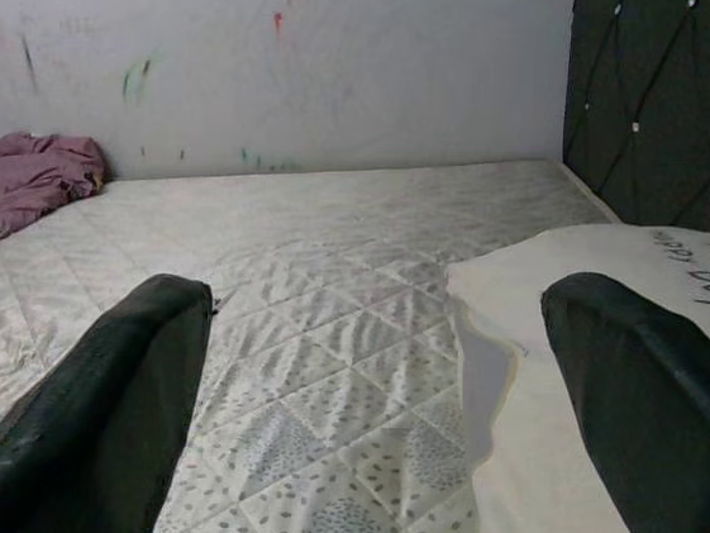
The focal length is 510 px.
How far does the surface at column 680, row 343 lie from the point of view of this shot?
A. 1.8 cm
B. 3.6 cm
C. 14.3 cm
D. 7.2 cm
D.
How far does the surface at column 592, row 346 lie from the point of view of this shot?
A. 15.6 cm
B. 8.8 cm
B.
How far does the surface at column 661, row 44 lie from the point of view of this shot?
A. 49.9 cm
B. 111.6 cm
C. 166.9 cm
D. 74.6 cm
D.
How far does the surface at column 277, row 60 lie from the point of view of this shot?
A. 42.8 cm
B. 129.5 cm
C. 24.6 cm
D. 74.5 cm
B.
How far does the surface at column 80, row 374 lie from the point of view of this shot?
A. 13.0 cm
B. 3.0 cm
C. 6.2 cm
C.
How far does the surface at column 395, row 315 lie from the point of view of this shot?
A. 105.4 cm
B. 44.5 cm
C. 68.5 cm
C.
